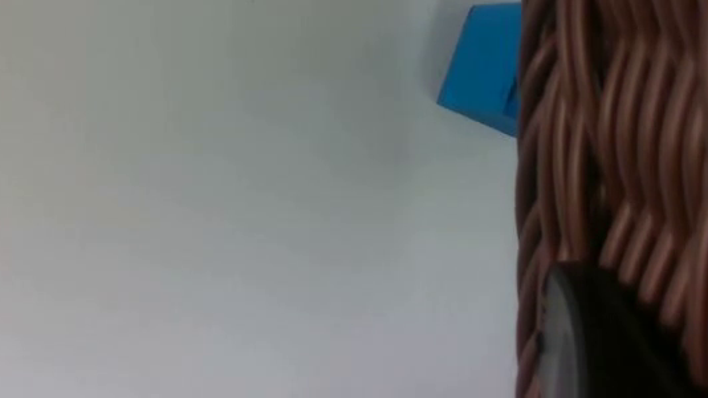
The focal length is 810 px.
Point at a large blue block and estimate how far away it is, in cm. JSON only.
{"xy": [481, 82], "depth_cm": 35.3}
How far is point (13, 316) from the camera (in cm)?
31.0
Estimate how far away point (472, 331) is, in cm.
39.7
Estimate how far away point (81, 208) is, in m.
0.317
